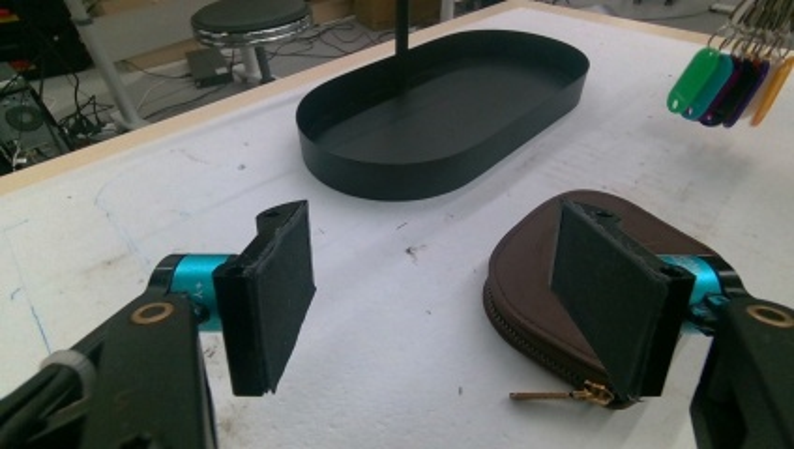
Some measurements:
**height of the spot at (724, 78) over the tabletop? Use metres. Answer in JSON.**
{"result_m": 0.056}

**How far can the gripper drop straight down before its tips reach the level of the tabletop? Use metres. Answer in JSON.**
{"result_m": 0.097}

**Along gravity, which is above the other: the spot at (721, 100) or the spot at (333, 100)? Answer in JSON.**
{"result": "spot at (721, 100)"}

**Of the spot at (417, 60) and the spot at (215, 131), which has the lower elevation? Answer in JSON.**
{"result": "spot at (215, 131)"}

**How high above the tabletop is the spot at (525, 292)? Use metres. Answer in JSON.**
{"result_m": 0.025}

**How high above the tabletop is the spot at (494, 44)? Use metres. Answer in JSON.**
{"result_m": 0.019}

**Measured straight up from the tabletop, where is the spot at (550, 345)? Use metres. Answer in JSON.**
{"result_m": 0.021}

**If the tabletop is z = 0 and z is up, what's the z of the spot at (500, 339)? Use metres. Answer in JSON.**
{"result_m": 0.000}

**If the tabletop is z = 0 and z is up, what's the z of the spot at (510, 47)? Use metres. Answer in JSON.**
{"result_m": 0.017}

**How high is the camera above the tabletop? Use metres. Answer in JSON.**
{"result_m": 0.174}

